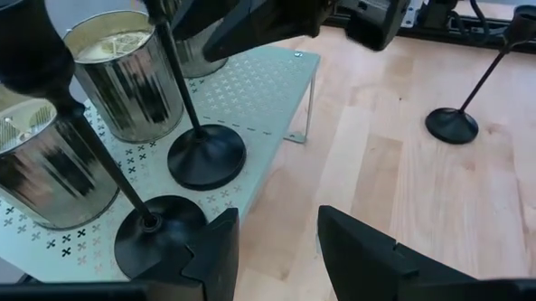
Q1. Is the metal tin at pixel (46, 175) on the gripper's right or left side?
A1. left

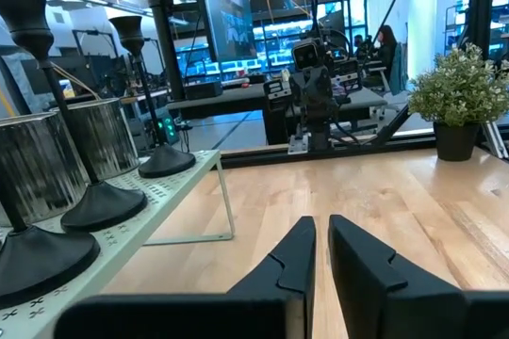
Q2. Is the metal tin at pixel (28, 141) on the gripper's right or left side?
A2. left

